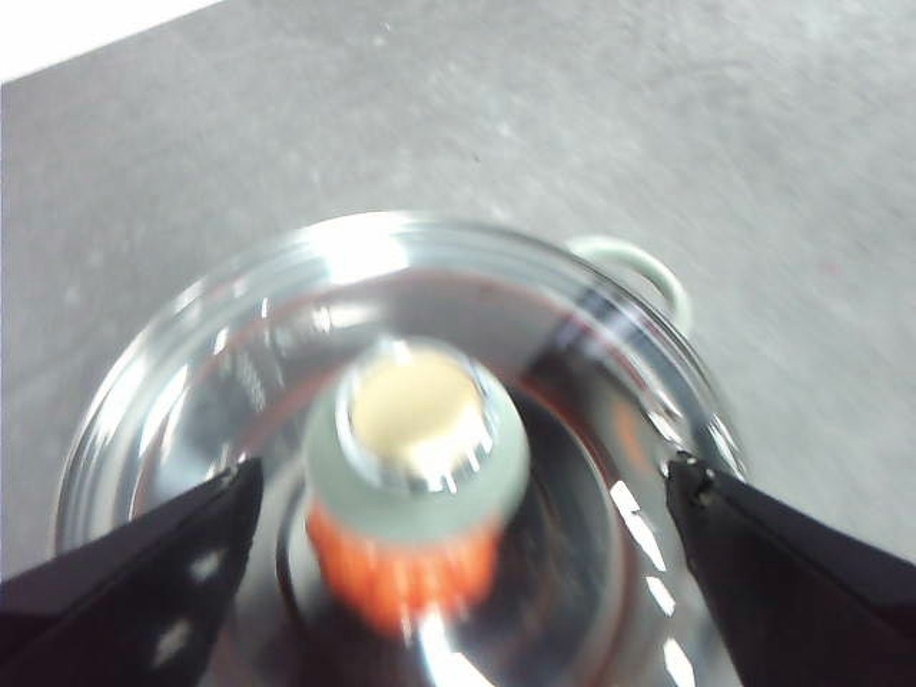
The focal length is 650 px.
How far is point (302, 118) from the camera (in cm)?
52.7
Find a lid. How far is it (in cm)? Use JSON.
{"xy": [593, 601], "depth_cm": 8.4}
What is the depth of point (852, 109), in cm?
56.3
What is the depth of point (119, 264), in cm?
44.4
